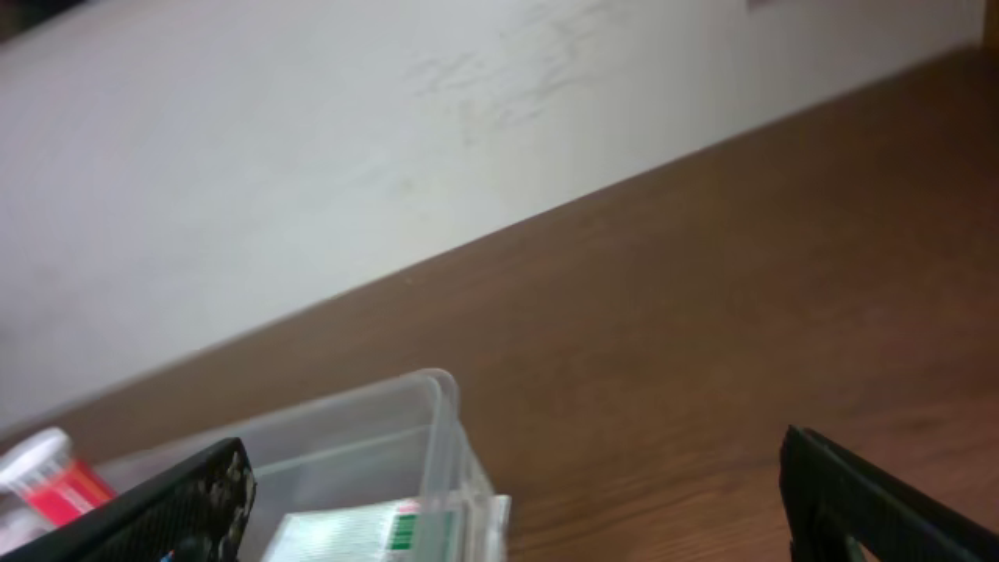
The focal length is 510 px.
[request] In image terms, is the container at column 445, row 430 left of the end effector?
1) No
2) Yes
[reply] 2
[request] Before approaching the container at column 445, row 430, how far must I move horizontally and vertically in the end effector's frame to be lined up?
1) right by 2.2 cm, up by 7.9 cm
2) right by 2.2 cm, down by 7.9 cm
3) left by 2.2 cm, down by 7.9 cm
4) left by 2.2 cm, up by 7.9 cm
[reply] 3
